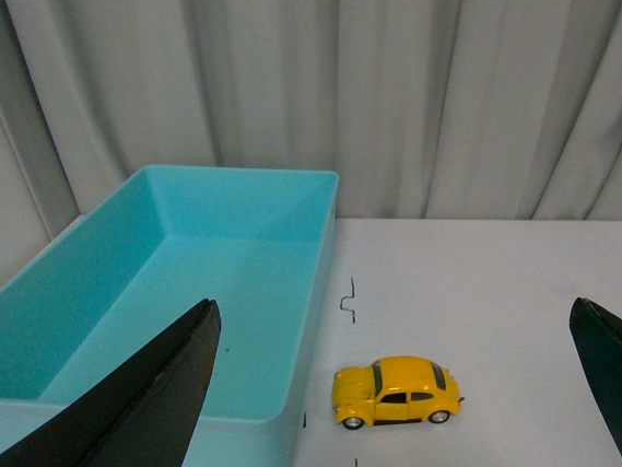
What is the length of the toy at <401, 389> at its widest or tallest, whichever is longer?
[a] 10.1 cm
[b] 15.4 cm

[a]

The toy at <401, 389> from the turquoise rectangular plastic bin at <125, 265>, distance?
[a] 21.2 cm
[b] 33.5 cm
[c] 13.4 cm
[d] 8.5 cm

[b]

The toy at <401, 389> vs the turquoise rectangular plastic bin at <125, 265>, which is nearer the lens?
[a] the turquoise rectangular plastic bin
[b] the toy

[b]

